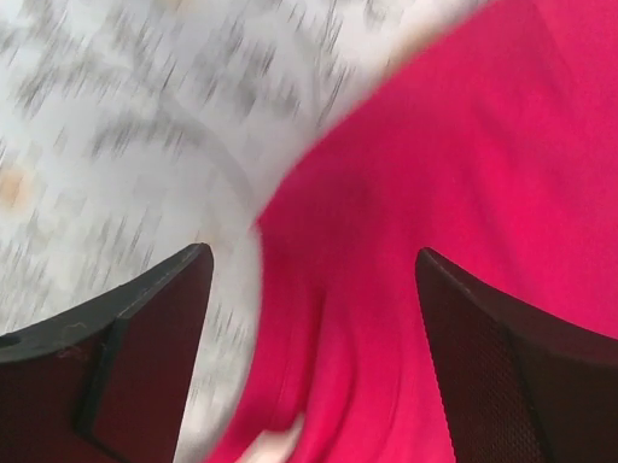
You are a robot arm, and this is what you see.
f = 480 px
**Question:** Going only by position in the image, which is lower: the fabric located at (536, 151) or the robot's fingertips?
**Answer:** The robot's fingertips

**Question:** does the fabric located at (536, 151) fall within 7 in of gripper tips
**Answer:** Yes

